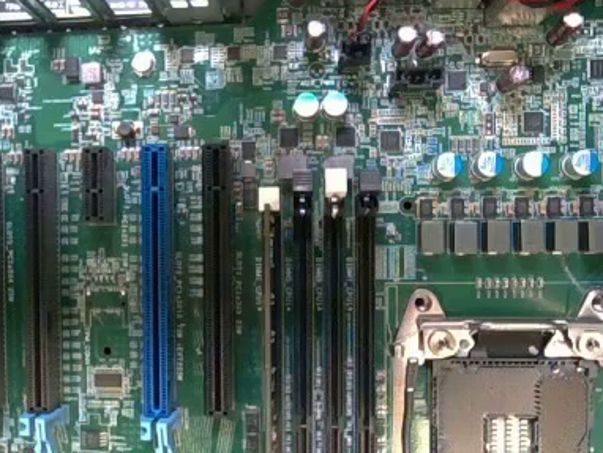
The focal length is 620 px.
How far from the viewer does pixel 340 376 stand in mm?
206

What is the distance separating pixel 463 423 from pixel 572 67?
0.401 ft

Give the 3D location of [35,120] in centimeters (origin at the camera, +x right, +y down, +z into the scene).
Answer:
(-9.4, -3.7, 21.1)

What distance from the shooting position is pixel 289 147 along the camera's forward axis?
21.3 cm

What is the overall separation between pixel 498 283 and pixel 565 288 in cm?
2.2

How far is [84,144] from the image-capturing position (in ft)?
0.694

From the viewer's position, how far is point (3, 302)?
208mm

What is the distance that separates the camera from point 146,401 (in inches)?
7.85

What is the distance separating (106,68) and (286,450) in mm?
145

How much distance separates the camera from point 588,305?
0.695 feet

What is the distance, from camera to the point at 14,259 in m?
0.209

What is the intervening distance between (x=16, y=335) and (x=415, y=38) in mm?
168

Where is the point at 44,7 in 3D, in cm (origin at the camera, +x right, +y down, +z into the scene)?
(-8.4, -7.2, 19.7)

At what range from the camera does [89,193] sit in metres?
0.200

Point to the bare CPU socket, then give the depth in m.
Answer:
(510, 445), 0.210 m
